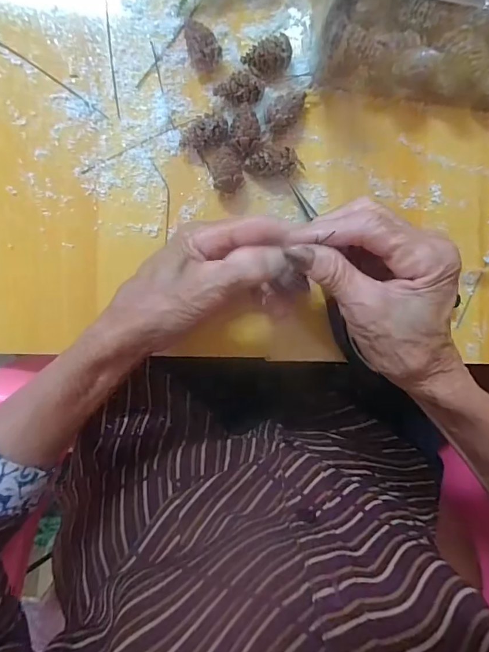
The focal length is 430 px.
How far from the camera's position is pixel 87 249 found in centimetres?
30.8

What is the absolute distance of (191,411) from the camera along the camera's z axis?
400 mm

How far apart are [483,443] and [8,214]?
0.353 metres

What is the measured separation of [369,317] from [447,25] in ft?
0.740

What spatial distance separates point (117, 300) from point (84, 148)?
0.424ft

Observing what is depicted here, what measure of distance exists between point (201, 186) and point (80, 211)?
8.9 centimetres

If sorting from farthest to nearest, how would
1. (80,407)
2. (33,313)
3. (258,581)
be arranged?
(33,313), (80,407), (258,581)

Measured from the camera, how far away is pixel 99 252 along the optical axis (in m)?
0.308

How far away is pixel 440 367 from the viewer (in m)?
0.244

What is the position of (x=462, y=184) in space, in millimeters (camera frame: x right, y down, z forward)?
(170, -111, 327)

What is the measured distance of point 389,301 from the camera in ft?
0.746

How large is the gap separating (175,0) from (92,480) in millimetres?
398

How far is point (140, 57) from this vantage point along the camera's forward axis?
29.9 centimetres

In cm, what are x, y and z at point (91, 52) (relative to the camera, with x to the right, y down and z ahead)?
(-11.1, -19.9, 29.6)

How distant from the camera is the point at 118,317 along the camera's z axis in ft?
0.823

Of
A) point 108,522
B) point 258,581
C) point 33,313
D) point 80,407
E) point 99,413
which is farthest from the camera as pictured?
point 99,413

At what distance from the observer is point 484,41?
29.0 cm

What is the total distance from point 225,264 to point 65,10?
9.24 inches

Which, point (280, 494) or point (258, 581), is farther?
point (280, 494)

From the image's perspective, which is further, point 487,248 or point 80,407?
point 487,248

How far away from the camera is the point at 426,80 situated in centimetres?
30.1

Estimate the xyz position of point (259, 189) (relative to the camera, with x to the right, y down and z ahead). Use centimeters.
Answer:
(1.1, -10.3, 31.5)
